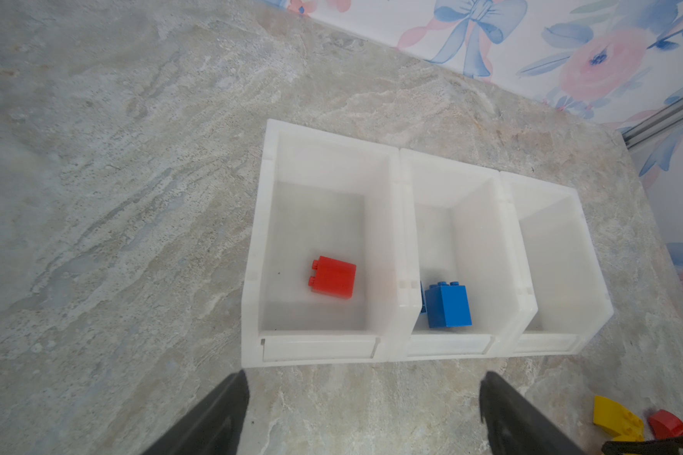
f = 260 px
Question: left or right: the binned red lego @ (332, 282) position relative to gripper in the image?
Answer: Left

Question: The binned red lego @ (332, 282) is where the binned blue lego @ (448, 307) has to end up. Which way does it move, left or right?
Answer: Left

